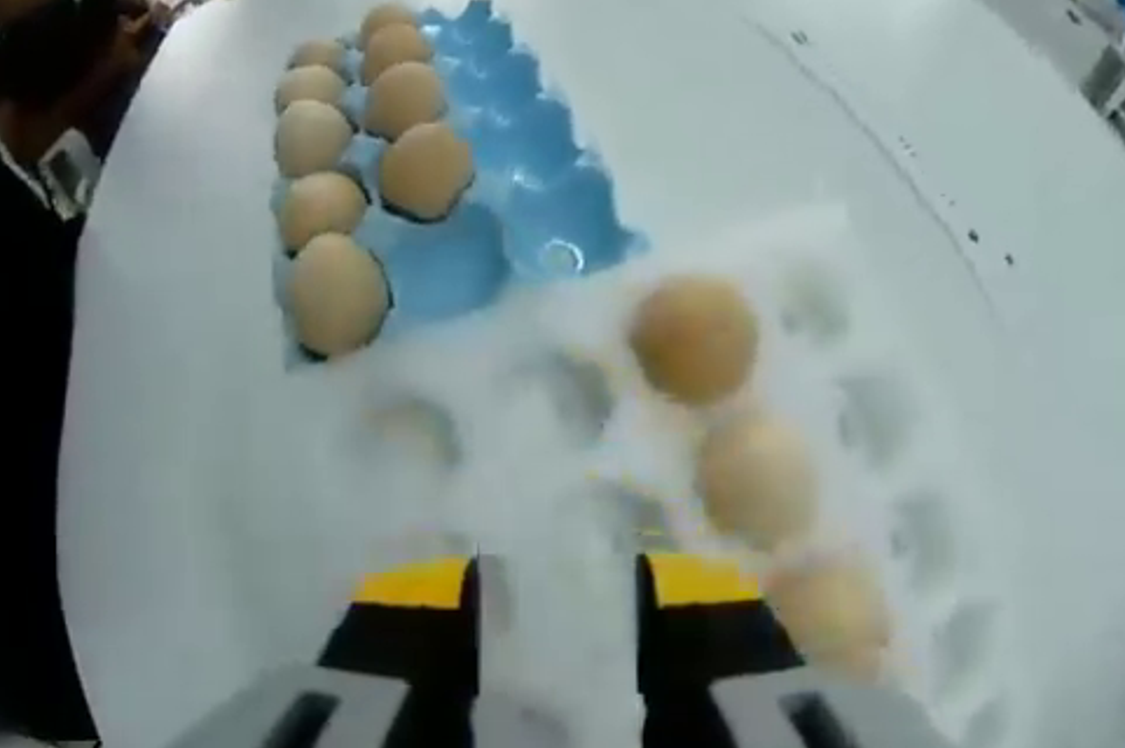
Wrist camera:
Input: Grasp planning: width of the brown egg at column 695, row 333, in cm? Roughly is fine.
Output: about 4 centimetres
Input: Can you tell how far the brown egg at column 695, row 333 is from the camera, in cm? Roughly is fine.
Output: about 14 centimetres
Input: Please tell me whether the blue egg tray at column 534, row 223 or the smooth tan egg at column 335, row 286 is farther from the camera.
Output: the blue egg tray
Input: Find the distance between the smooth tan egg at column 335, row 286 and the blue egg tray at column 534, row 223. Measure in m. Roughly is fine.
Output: about 0.08 metres
